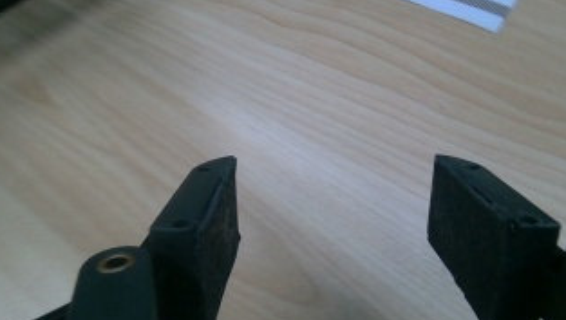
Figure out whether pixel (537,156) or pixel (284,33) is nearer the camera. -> pixel (537,156)
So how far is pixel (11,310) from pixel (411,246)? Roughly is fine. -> 6 inches
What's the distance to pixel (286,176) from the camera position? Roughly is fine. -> 6 inches
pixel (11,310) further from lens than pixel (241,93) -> no
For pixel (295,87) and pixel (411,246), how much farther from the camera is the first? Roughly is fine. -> 2 inches
